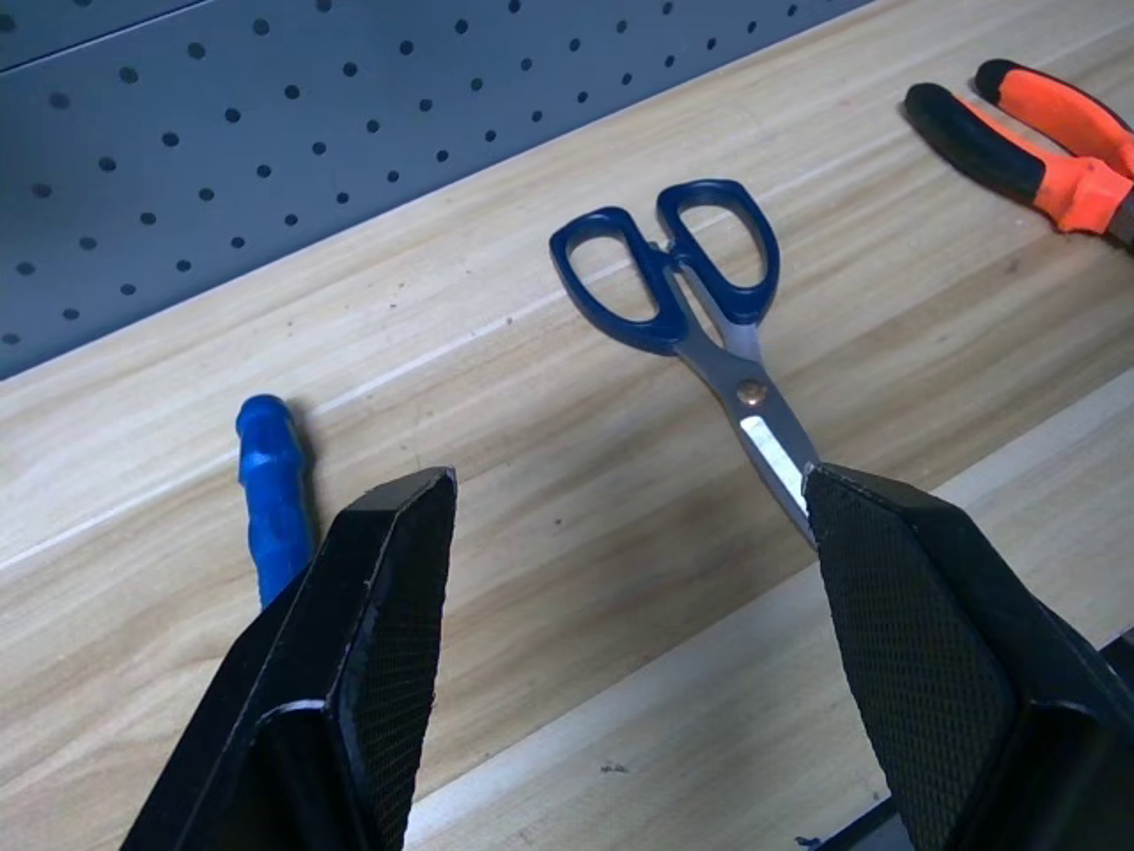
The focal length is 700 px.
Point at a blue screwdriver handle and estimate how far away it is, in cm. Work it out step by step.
Location: (273, 461)
Edges: (247, 502), (303, 497)
Size in the image = sqrt((303 - 247)^2 + (502 - 497)^2) = 56 px
Physical size ≈ 1.6 cm
Distance = focal length * physical size / size in the image = 700 * 1.6 / 56 = 20.0 cm
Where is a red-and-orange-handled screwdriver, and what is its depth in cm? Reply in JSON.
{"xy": [1085, 190], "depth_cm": 23.7}
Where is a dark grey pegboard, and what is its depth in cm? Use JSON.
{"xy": [195, 142], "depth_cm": 26.3}
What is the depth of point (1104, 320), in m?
0.225
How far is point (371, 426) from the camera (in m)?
0.245
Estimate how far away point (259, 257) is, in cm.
30.7
